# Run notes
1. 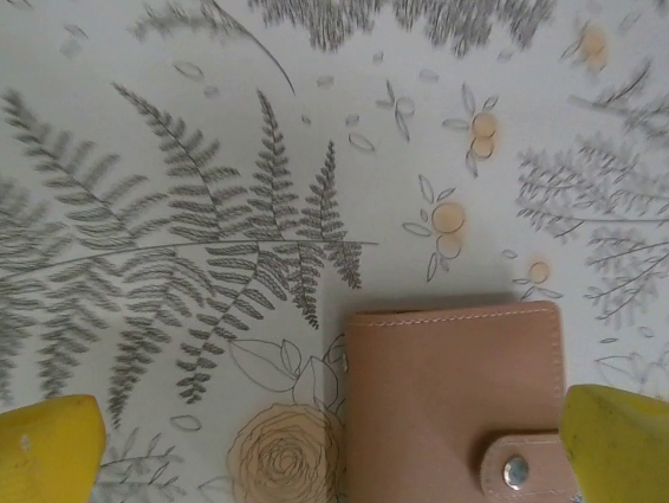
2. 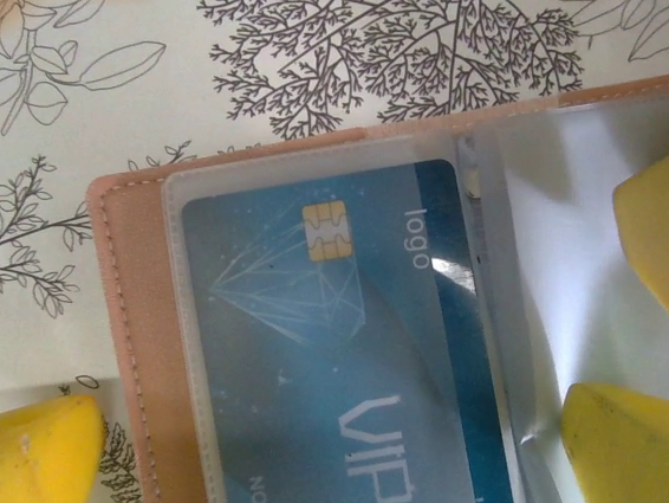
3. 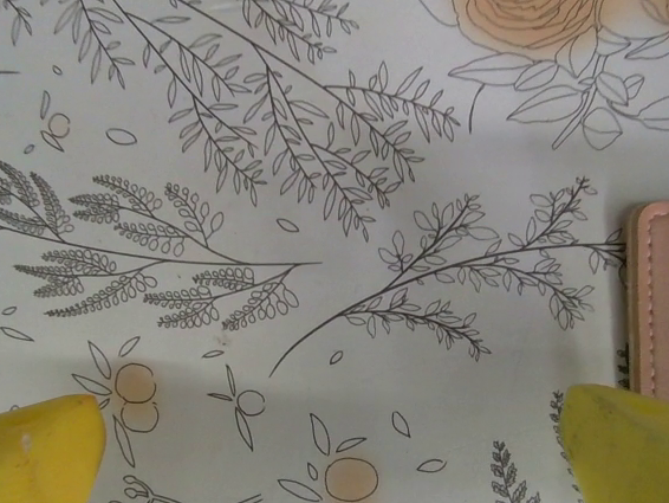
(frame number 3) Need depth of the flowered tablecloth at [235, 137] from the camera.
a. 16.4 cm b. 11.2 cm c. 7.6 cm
b.
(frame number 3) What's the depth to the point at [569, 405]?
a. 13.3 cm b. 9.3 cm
b.
